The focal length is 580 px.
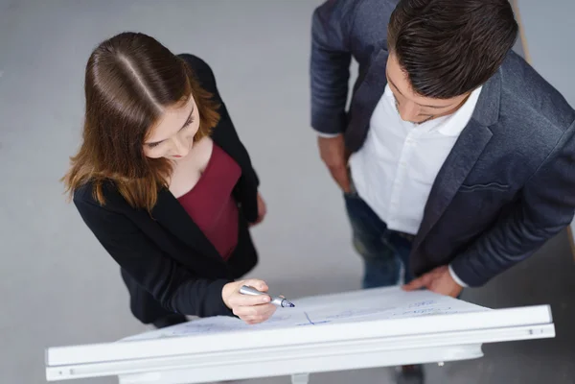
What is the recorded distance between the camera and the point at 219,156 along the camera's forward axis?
108cm

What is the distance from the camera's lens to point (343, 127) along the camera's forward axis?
129 centimetres

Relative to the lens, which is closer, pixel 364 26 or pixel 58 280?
pixel 364 26

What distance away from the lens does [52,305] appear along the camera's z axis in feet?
5.83

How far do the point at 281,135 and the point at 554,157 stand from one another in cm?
121

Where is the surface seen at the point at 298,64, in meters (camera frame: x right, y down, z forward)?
(0.04, -0.45, 2.06)

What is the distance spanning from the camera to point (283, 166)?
1991mm

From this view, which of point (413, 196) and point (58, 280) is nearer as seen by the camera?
point (413, 196)

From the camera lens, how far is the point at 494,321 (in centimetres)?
63

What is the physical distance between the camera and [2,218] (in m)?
1.81

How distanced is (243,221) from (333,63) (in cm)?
41

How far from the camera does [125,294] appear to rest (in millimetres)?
1816

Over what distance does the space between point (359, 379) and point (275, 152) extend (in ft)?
2.62

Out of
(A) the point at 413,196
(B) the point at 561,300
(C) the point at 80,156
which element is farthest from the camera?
(B) the point at 561,300

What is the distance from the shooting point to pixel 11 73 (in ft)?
6.26

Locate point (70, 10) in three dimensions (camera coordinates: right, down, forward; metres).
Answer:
(-0.77, -0.64, 2.05)

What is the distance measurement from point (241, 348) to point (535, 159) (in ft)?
1.85

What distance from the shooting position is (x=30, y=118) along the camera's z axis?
188cm

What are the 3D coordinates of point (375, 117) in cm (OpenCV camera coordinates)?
(16, -14, 108)

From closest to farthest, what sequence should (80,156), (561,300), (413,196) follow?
(80,156)
(413,196)
(561,300)

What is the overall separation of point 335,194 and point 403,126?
0.95 m

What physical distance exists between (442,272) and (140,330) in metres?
0.97

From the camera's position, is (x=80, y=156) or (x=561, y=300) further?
(x=561, y=300)
